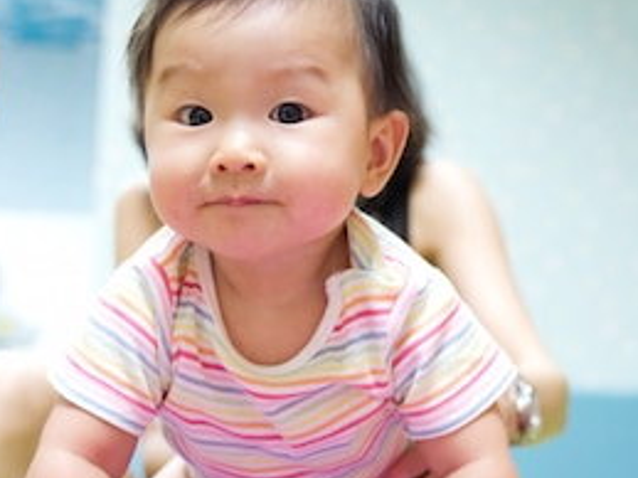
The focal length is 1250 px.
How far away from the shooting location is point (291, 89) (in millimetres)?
735

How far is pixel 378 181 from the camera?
0.85 metres

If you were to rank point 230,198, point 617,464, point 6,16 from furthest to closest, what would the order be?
1. point 6,16
2. point 617,464
3. point 230,198

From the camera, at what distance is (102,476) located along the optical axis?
2.51 ft

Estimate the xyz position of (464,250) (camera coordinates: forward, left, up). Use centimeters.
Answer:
(129, -15, -1)

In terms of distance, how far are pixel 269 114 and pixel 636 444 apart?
2232 millimetres

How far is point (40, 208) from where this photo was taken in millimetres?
5457

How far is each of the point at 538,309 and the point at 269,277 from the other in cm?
224

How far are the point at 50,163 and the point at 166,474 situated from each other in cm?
461

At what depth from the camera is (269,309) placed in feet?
2.75

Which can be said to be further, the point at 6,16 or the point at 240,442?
the point at 6,16

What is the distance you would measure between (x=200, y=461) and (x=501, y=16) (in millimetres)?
2425

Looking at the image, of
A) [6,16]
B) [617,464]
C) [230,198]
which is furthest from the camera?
[6,16]

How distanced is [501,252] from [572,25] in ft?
6.46

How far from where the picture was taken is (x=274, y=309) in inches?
33.0

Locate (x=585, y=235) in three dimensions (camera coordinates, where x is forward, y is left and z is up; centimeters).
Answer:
(305, -66, 1)

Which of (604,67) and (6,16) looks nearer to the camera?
(604,67)

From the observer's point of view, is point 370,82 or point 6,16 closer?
point 370,82

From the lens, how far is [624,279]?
3.03 m

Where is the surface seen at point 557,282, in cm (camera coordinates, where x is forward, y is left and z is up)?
(301, -58, -10)

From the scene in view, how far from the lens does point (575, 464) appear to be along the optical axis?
2.73 meters

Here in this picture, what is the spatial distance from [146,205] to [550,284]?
71.6 inches

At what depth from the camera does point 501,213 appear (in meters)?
3.03
